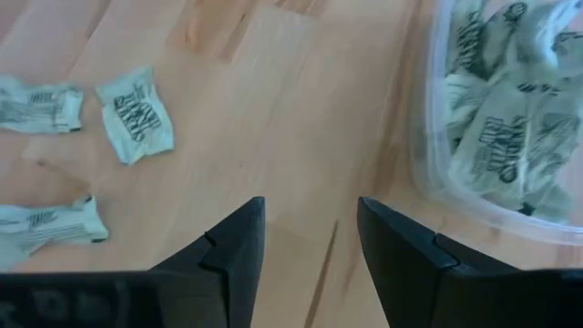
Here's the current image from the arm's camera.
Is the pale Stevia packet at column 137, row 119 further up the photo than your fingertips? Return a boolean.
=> true
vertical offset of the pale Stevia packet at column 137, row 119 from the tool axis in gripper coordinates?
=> 0.8 inches up
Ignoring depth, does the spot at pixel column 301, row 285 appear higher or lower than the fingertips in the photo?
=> lower
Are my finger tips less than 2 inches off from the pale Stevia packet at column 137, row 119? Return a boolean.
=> false
